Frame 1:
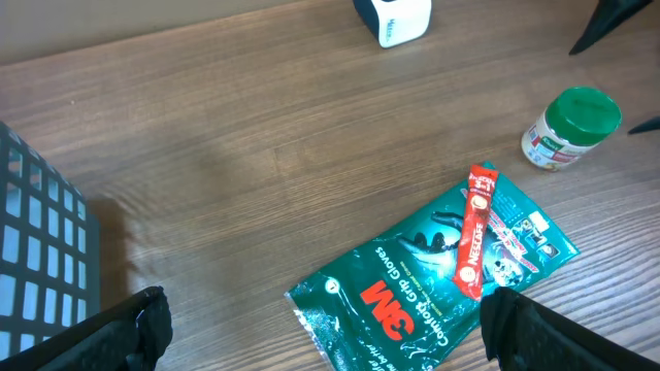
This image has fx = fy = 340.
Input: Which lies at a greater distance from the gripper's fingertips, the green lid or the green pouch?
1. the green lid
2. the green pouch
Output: 1.
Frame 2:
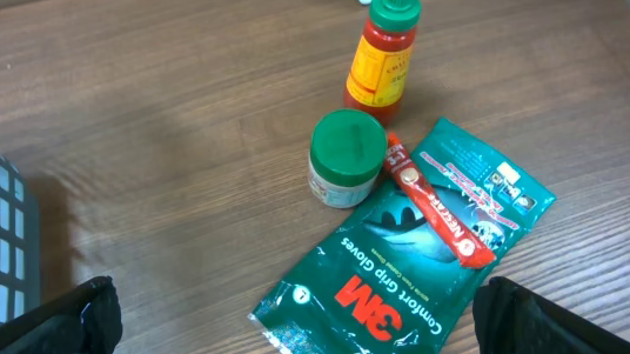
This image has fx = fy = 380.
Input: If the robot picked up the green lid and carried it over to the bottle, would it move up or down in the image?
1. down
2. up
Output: 2.
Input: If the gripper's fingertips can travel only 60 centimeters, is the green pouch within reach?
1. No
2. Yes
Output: 2.
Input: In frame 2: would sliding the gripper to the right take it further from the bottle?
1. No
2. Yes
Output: 1.
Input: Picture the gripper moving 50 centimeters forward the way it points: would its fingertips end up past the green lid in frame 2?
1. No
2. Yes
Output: 2.
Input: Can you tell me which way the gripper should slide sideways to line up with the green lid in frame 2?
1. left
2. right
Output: 2.
